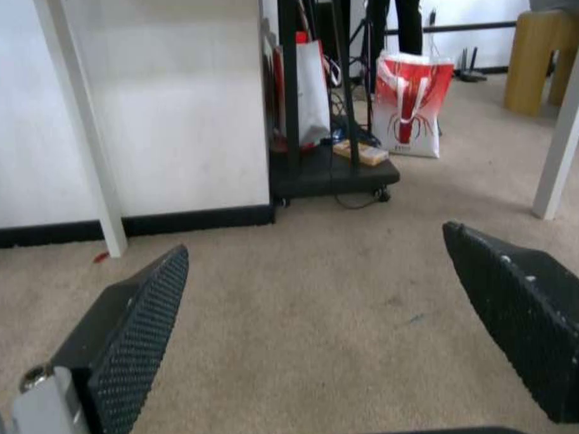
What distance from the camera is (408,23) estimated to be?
2.075 metres

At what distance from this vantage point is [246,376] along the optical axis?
0.534 metres

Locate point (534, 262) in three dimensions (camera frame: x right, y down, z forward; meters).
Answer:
(0.067, 0.009, 0.084)

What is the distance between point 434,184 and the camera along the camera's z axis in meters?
1.093

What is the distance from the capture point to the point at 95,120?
2.630 feet

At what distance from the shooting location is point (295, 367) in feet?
1.779

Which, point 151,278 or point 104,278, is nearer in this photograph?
point 151,278

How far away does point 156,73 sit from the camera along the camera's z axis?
774mm

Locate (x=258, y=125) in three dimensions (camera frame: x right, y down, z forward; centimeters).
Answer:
(-8.2, -18.4, 83.5)

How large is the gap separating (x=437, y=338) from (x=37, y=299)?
891 mm

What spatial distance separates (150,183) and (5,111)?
37.3cm

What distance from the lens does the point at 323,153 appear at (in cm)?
113.1

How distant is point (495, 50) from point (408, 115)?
2.238 metres

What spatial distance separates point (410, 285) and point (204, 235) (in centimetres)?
56.3

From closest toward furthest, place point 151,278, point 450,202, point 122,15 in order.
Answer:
point 151,278, point 122,15, point 450,202

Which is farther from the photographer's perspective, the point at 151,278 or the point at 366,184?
the point at 366,184

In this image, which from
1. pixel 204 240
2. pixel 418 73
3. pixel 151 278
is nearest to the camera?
pixel 151 278

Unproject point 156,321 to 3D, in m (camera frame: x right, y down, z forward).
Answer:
(-0.039, 0.023, 0.090)

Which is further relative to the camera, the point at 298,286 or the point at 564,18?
the point at 564,18

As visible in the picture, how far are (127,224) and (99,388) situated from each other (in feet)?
3.078

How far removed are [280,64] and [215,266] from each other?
0.560m

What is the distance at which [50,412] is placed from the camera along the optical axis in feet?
0.190

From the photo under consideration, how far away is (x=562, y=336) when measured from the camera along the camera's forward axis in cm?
6.7
